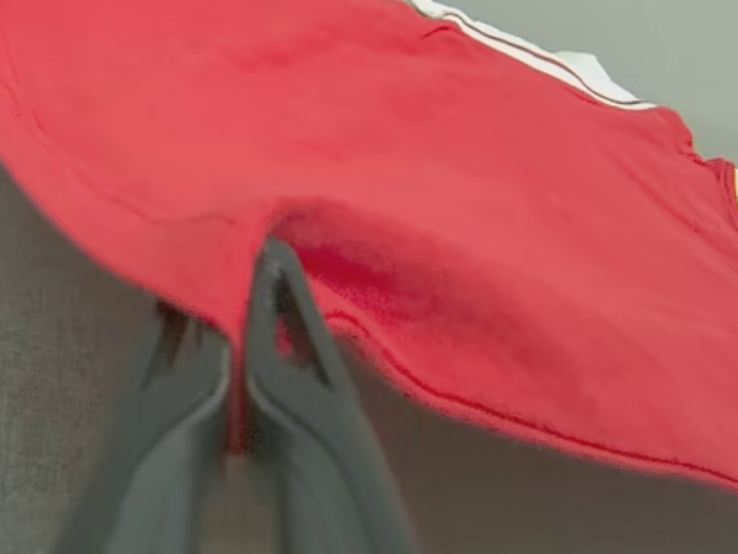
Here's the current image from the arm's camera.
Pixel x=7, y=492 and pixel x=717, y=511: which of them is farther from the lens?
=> Of pixel x=7, y=492 and pixel x=717, y=511, the more distant from the viewpoint is pixel x=717, y=511.
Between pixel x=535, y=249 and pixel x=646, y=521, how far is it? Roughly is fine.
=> Taking depth into account, pixel x=646, y=521 and pixel x=535, y=249 are 4 inches apart.
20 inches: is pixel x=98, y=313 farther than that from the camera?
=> No.
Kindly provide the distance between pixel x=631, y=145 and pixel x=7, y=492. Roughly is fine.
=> The 3D distance between pixel x=631, y=145 and pixel x=7, y=492 comes to 15 inches.
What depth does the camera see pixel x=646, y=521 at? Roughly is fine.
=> The distance from the camera to pixel x=646, y=521 is 11 inches.
